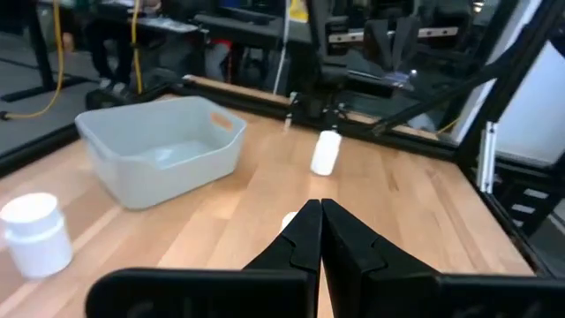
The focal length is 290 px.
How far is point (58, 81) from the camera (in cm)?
247.5
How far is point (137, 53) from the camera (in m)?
1.86
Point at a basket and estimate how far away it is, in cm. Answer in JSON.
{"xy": [163, 144], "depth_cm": 47.9}
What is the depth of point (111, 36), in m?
2.01
